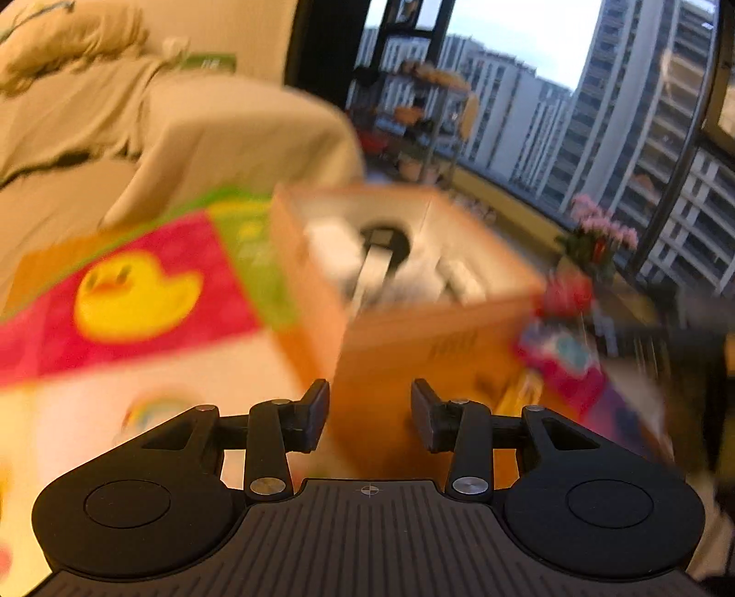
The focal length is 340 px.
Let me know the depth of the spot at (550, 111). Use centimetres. 177.6 cm.
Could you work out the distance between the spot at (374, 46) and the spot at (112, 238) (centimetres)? 323.6 cm.
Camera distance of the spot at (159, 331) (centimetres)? 22.6 cm.
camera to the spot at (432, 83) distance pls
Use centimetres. 184.9 cm.
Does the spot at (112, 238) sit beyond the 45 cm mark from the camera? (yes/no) No.
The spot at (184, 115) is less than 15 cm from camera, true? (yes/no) No.
